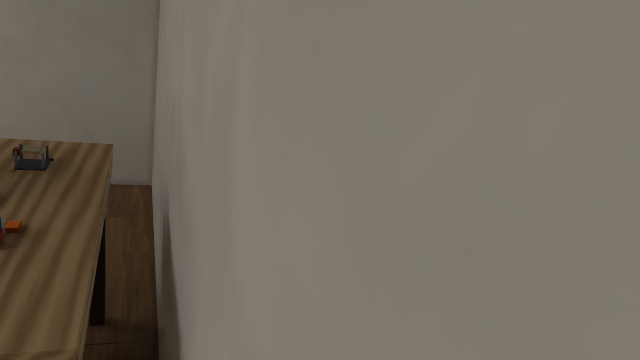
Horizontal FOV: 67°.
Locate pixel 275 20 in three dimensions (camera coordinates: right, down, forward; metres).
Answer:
(-0.039, -0.141, 0.426)

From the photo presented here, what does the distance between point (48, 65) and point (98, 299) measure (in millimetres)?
1814

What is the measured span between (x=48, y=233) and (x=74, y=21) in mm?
2339

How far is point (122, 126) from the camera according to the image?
3376 millimetres

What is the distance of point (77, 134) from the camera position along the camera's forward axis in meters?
3.300

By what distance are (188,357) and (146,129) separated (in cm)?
273.9

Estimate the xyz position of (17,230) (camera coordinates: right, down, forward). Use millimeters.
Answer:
(-740, 124, 1177)

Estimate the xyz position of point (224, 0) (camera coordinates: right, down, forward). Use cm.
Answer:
(-13.7, -25.8, 69.2)

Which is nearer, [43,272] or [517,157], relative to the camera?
[517,157]

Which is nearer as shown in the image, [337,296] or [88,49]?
[337,296]

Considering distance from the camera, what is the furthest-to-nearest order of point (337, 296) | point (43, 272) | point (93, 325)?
point (93, 325)
point (43, 272)
point (337, 296)

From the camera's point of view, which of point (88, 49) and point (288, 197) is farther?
point (88, 49)

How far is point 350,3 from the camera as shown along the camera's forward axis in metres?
0.274

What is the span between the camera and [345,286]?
0.268 m

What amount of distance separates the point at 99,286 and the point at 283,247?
1.913m

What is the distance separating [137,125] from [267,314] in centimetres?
327.4

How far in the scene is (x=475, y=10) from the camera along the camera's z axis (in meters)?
0.171

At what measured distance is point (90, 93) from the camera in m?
3.232

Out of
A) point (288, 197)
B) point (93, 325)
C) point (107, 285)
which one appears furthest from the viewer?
point (107, 285)

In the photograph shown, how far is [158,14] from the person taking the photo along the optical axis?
10.459 ft

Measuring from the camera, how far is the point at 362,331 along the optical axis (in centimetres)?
24.7

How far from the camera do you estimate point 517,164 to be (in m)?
0.150

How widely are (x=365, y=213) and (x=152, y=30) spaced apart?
3.335 meters
